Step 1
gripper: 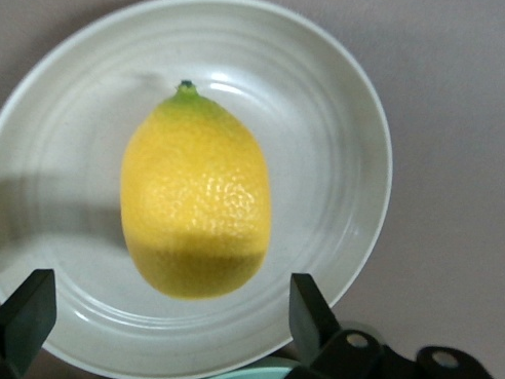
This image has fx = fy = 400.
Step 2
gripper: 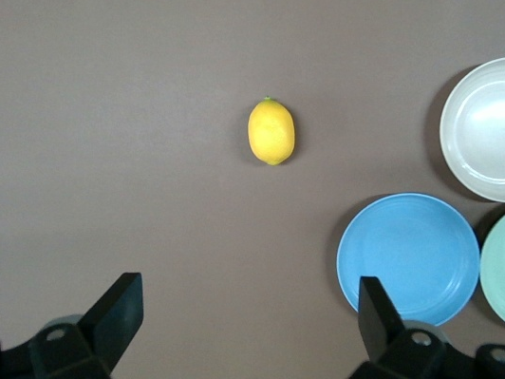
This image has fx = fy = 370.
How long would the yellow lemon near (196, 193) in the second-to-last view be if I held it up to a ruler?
roughly 0.083 m
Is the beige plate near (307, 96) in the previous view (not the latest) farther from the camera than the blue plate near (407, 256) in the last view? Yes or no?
no
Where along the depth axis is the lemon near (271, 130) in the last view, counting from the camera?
roughly 0.480 m
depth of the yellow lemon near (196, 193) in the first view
roughly 0.140 m
